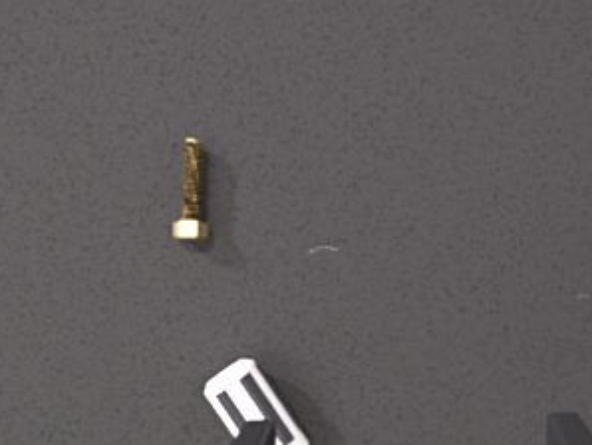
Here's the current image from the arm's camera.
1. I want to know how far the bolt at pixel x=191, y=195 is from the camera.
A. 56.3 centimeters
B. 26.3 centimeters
B
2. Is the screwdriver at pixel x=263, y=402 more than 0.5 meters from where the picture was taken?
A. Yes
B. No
B
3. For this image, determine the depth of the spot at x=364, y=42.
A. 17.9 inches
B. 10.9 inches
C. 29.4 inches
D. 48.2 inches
B
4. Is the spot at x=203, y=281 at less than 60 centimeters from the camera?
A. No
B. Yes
B
